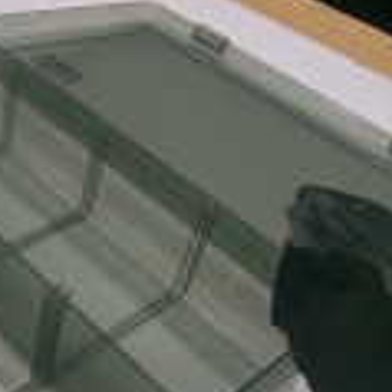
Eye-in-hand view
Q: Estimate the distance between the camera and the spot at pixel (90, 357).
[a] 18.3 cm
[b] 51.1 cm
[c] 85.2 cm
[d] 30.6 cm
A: [a]
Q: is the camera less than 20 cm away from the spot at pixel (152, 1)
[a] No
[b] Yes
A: [a]
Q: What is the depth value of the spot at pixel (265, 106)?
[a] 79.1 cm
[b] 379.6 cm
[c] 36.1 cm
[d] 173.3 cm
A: [c]
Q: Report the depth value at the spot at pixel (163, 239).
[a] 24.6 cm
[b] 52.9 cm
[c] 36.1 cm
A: [a]
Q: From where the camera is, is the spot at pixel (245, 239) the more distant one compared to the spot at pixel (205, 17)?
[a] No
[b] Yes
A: [a]
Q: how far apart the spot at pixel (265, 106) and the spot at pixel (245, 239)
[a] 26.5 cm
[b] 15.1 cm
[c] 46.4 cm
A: [b]
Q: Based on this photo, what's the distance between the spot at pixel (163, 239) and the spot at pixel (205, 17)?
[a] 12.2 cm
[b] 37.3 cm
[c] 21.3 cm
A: [c]
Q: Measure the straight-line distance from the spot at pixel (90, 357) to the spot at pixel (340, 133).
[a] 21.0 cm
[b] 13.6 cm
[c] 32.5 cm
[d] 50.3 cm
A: [a]
